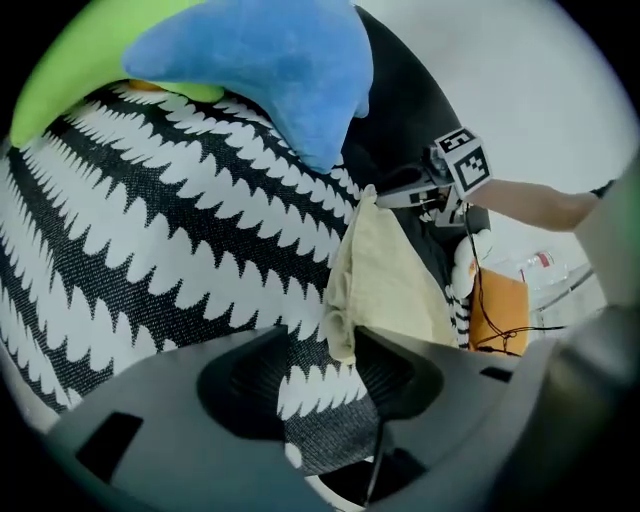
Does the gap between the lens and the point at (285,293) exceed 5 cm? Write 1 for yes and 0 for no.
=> 1
